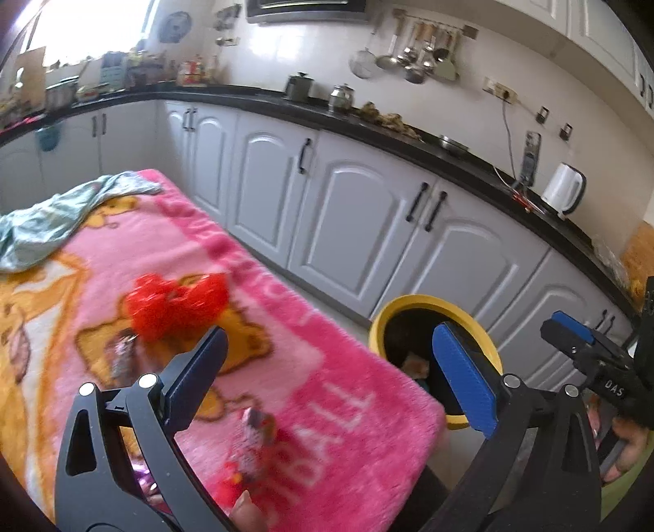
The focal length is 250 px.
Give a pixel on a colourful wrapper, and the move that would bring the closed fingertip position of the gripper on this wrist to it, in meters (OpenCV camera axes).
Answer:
(258, 434), offset (-0.053, 0.099, 0.024)

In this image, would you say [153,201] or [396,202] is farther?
[396,202]

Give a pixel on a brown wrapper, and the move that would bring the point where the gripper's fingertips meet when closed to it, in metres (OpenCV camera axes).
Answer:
[123, 356], offset (-0.196, 0.058, 0.039)

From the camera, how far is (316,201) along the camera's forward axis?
0.849 m

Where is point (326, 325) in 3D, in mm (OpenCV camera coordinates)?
(0, 79, 297)

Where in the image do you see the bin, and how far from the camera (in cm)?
(425, 305), 47.0 cm

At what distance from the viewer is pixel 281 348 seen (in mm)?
257

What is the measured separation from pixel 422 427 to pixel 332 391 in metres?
0.108

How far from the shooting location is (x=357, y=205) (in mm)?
779

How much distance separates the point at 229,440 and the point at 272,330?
0.134m

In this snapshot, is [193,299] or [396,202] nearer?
[193,299]

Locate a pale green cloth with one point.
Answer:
(53,221)

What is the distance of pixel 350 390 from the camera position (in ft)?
0.771

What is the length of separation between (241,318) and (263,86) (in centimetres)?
162.9

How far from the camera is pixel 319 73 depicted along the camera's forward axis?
1.131 metres

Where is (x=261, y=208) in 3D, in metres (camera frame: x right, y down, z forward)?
(-0.271, -0.213, 1.001)

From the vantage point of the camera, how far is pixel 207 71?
1334 mm

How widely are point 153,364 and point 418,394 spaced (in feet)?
0.939

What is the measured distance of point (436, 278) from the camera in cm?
73.7

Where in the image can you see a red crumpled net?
(176, 301)

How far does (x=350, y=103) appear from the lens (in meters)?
0.954

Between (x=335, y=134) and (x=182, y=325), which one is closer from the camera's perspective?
(x=182, y=325)
